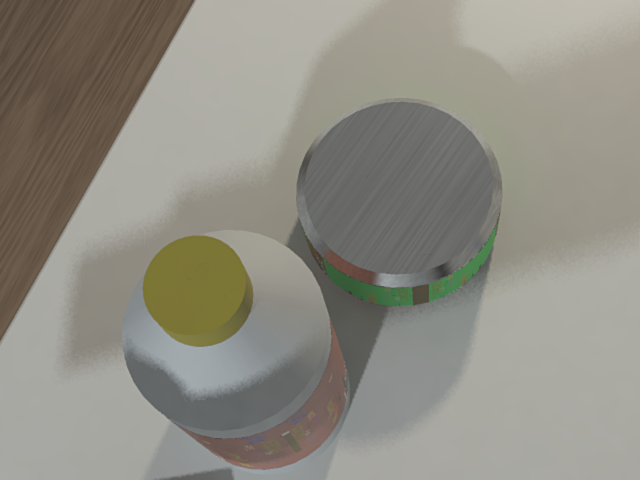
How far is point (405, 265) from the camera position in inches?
15.88

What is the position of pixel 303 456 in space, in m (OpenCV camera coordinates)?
(-0.006, 0.085, 0.397)

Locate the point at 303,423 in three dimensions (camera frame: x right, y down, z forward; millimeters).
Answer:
(-6, 64, 353)

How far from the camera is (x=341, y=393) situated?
1.278ft

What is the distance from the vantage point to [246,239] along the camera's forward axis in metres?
0.334

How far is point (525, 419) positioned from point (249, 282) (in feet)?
0.548

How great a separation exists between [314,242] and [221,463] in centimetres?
9.9

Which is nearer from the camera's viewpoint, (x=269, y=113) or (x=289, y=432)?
(x=289, y=432)

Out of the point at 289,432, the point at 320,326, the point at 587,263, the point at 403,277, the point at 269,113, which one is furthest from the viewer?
the point at 269,113

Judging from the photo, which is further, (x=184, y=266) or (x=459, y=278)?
(x=459, y=278)

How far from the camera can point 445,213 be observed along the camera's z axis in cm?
40.9

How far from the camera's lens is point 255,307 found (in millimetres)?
305

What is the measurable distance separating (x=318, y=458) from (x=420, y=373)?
0.055m

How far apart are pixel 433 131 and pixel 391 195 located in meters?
0.033

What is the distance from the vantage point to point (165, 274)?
11.50 inches

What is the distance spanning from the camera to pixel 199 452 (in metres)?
0.421

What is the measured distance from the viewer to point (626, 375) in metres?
0.414

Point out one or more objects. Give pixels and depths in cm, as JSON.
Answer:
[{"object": "can", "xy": [399, 201], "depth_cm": 41.3}]
